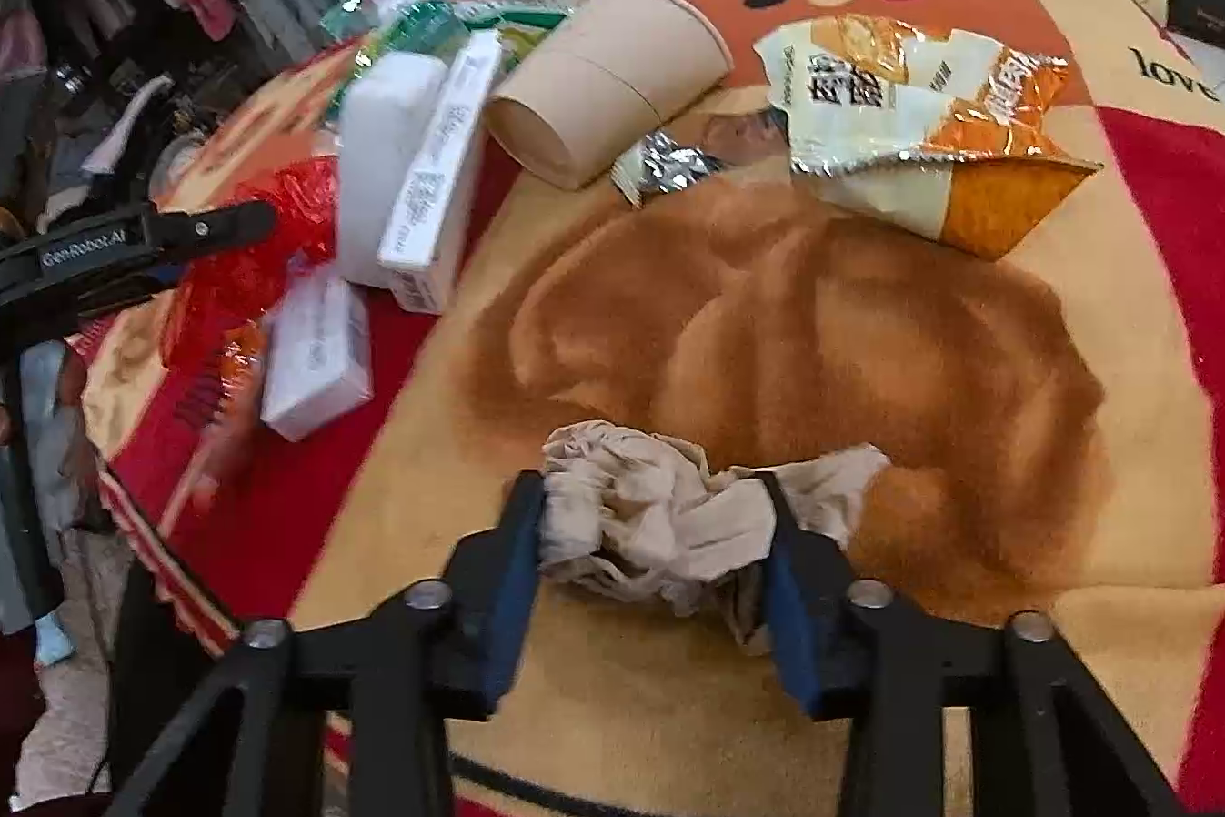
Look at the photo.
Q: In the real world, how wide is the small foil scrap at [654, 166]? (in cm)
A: Approximately 2.4 cm.
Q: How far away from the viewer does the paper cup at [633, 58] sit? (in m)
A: Approximately 0.201 m.
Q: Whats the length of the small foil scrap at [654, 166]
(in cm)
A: Approximately 3.3 cm.
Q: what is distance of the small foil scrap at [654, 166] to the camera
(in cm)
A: Approximately 19.8 cm.
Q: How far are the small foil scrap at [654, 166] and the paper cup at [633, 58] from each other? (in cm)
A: Approximately 4.8 cm.
